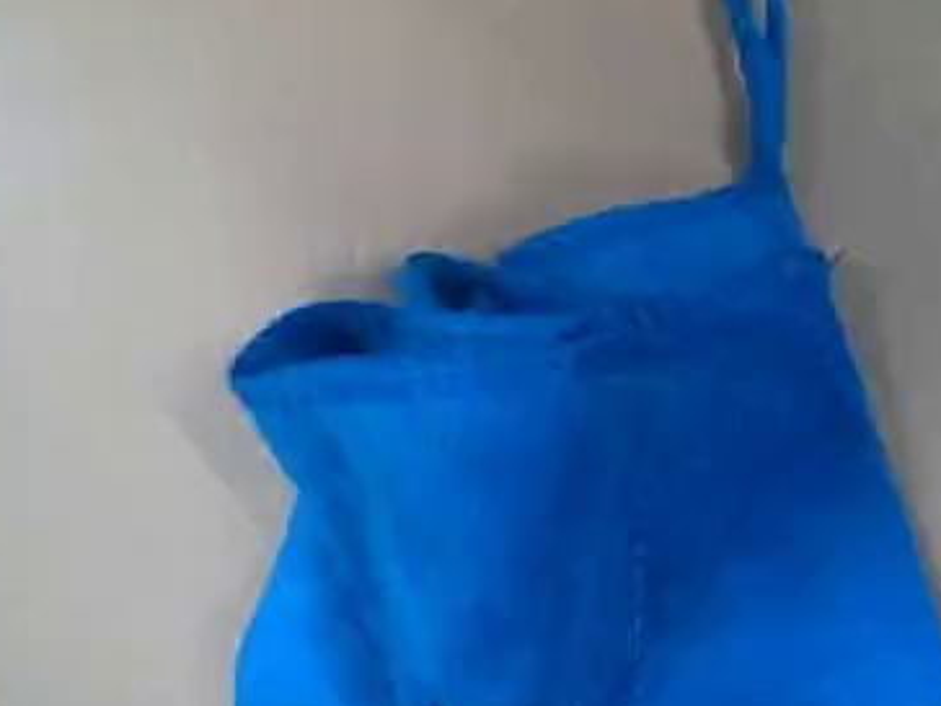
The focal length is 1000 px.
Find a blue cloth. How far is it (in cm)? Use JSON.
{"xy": [601, 523], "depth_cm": 13.7}
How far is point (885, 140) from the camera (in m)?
0.161
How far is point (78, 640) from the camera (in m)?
0.190
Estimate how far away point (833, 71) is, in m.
0.161
